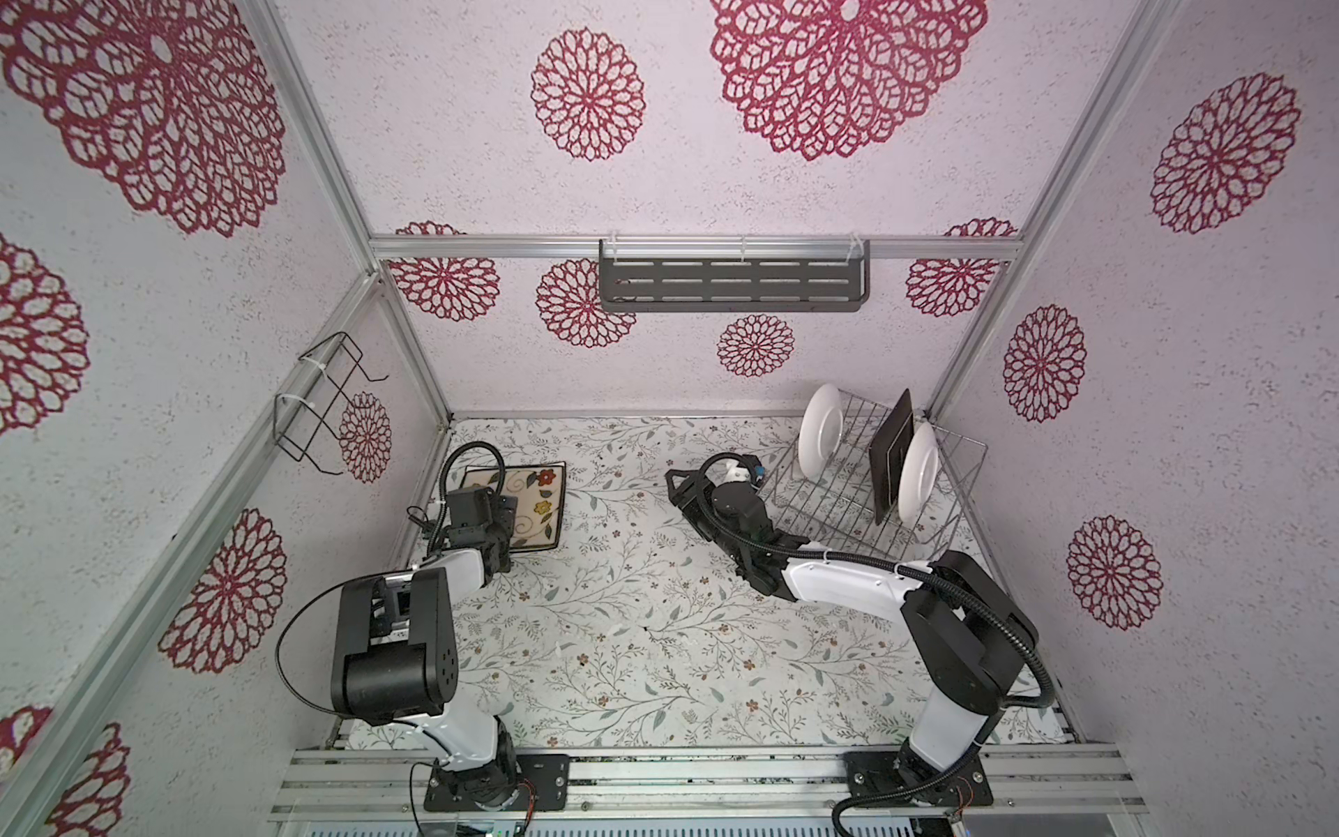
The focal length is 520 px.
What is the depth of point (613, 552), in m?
1.004
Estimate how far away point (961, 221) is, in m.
0.931
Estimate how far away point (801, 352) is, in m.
1.167
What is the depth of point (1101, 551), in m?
0.820
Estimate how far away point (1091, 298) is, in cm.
82.7
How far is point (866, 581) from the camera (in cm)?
55.3
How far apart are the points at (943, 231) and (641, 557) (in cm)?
82.2
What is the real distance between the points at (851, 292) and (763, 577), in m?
0.579
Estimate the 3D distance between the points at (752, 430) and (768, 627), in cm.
47.1
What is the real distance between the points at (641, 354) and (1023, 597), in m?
0.910
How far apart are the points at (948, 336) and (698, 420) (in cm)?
57.3
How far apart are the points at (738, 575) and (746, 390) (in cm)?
64.7
